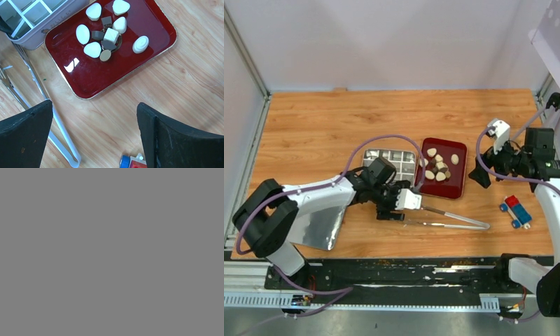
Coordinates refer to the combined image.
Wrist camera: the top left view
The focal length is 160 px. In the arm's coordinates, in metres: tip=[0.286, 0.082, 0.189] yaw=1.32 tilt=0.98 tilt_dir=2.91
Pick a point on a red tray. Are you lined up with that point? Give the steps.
Red tray: pixel (100, 72)
Spot straight below the gripper: (100, 103)
Error right in the image ≈ 0.000 m
Error up in the image ≈ 0.064 m
Image right, in the arm's axes = (cos(yaw), sin(yaw)) = (cos(1.32), sin(1.32)) = (0.248, 0.969)
Image up, in the arm's axes = (-sin(yaw), cos(yaw)) = (-0.969, 0.248)
Move = error right · image right + error up · image up = 0.000 · (0.248, 0.969) + 0.064 · (-0.969, 0.248) = (-0.062, 0.016) m
Goal = tip + move = (0.286, 0.082) + (-0.062, 0.016) = (0.224, 0.098) m
Length of the move = √((-0.062)² + 0.016²) = 0.064 m
Lined up (within 0.02 m)? 0.064 ≥ 0.02, so no
